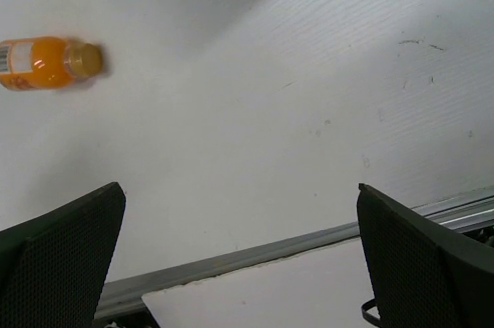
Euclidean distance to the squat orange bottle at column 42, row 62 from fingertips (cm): 40
